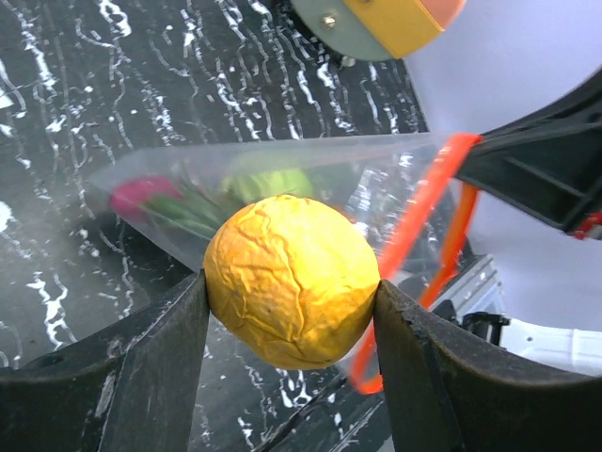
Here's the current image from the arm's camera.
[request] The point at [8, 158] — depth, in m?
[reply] 0.369 metres
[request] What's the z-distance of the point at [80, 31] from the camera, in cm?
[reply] 42.7 centimetres
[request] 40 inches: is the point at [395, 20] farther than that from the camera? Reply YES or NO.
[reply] NO
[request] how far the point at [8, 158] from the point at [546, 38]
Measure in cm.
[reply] 77.1 centimetres
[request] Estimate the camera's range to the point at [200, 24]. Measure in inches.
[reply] 20.6 inches
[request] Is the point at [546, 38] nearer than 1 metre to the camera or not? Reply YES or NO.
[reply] YES
